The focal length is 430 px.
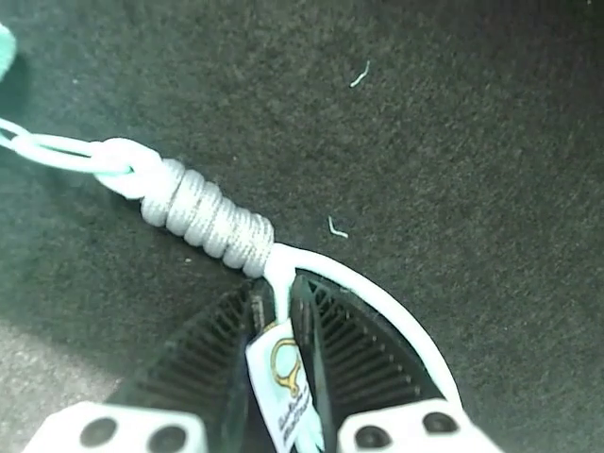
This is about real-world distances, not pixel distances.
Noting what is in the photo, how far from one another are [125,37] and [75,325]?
8.0cm

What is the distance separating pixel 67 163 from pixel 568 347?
0.167 metres

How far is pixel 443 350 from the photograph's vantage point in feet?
0.462

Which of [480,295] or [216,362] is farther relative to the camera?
[480,295]

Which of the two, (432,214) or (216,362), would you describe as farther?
(432,214)

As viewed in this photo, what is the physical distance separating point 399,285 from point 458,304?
21mm

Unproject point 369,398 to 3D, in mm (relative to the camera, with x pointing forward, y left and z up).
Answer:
(86, -14, -36)

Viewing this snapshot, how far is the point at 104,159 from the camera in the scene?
11.1 centimetres

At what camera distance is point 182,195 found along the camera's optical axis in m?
0.113

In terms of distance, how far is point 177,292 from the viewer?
0.125 m

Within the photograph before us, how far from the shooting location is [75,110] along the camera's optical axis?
0.112 metres

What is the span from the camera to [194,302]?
12.6 centimetres

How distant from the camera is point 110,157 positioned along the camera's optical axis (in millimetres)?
111

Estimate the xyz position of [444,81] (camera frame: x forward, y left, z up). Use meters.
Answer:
(0.127, -0.043, 0.041)

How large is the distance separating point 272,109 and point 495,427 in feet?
0.429

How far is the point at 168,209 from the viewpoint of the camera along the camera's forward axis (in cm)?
11.4
